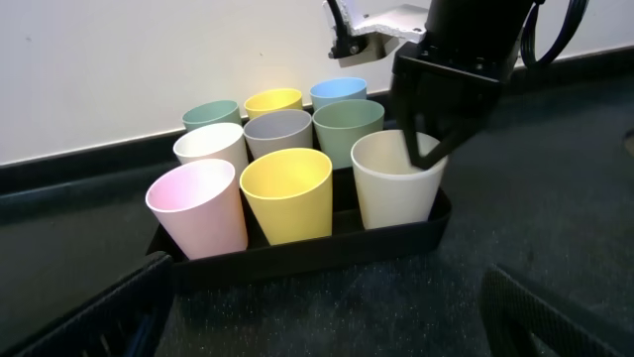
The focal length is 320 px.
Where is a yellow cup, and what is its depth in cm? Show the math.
Location: (287, 178)
Edges: (281, 150), (296, 240)
Span in pixels = √((296 − 281)² + (240 − 150)²) = 91 px
Physical span ≈ 8.1 cm
Distance = focal length × physical span / span in pixels = 320 × 8.1 / 91 = 28.5 cm
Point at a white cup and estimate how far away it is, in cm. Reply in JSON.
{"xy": [397, 187], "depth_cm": 24.1}
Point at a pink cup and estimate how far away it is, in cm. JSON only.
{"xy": [201, 217], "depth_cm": 24.9}
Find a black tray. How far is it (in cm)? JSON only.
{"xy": [355, 244], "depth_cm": 26.2}
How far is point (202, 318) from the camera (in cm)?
26.1
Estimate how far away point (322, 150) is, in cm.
34.5
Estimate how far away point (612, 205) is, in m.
0.293
